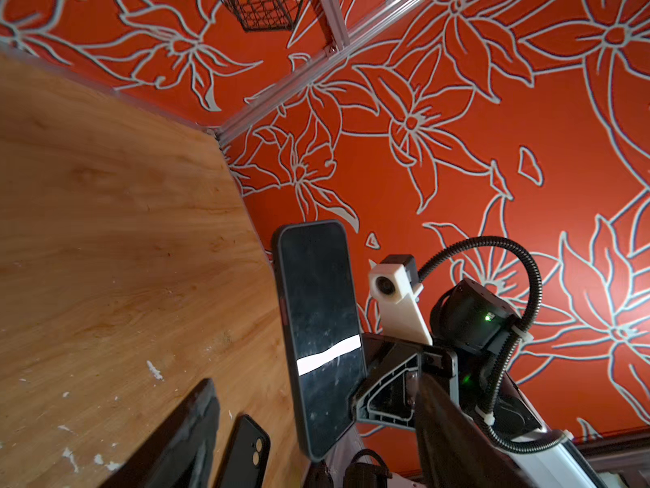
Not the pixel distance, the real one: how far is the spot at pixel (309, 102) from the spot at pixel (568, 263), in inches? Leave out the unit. 27.1
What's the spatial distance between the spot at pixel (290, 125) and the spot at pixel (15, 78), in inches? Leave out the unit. 20.5
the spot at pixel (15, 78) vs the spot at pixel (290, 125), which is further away spot at pixel (290, 125)
